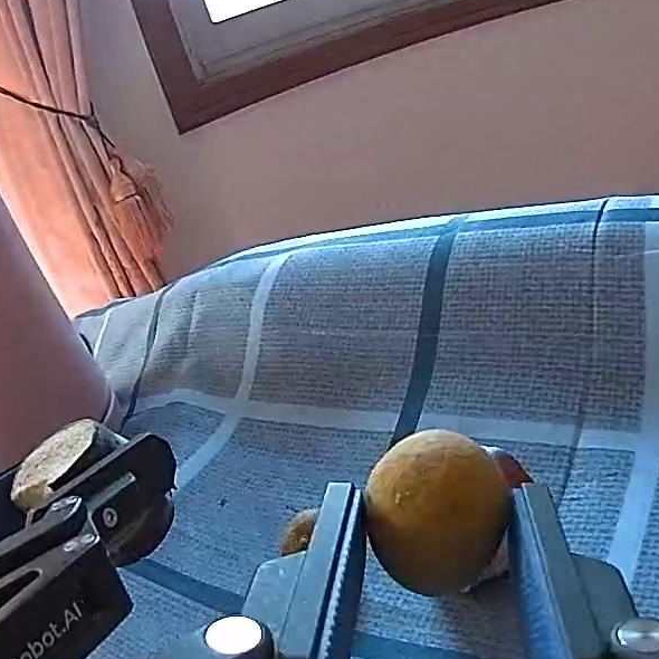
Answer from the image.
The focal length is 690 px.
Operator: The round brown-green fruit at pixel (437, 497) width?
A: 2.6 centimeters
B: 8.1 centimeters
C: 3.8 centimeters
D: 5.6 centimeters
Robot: A
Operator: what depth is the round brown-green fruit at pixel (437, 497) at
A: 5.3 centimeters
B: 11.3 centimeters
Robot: B
